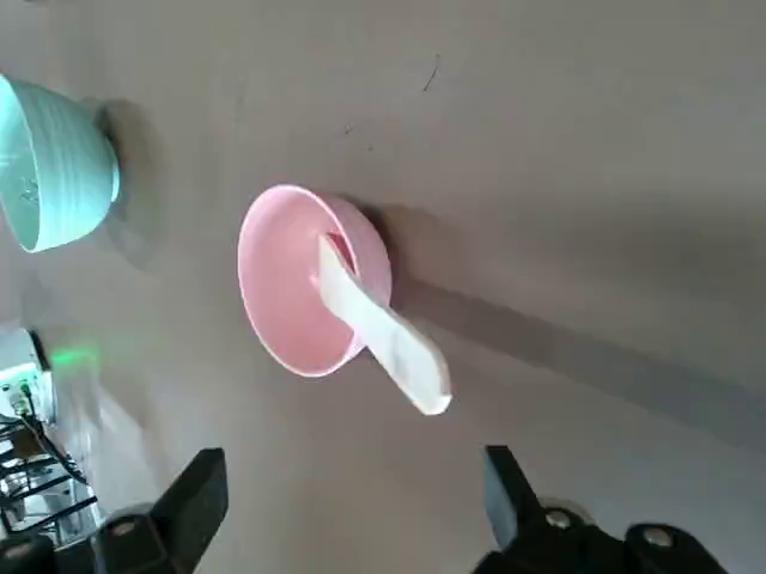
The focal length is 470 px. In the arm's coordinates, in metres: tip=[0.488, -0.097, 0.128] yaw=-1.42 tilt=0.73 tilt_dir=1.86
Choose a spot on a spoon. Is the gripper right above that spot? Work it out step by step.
Spoon: at (411, 358)
Spot straight below the gripper: (530, 349)
Error right in the picture ≈ -0.002 m
Error up in the picture ≈ 0.024 m
Picture right, in the arm's axes = (cos(yaw), sin(yaw)) = (cos(-1.42), sin(-1.42)) = (0.150, -0.989)
Picture up, in the arm's axes = (-sin(yaw), cos(yaw)) = (0.989, 0.150)
Move = error right · picture right + error up · picture up = -0.002 · (0.150, -0.989) + 0.024 · (0.989, 0.150) = (0.023, 0.006) m
New position = tip + move = (0.488, -0.097) + (0.023, 0.006) = (0.511, -0.091) m
Distance to move = √(0.023² + 0.006²) = 0.024 m
Lined up (within 0.02 m)? 0.024 ≥ 0.02, so no
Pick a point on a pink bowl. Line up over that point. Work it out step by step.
Pink bowl: at (285, 221)
Spot straight below the gripper: (530, 349)
Error right in the picture ≈ -0.164 m
Error up in the picture ≈ 0.066 m
Picture right, in the arm's axes = (cos(yaw), sin(yaw)) = (cos(-1.42), sin(-1.42)) = (0.150, -0.989)
Picture up, in the arm's axes = (-sin(yaw), cos(yaw)) = (0.989, 0.150)
Move = error right · picture right + error up · picture up = -0.164 · (0.150, -0.989) + 0.066 · (0.989, 0.150) = (0.041, 0.172) m
New position = tip + move = (0.488, -0.097) + (0.041, 0.172) = (0.529, 0.075) m
Distance to move = √(0.041² + 0.172²) = 0.177 m
Lined up before the move (within 0.02 m)? 0.177 ≥ 0.02, so no
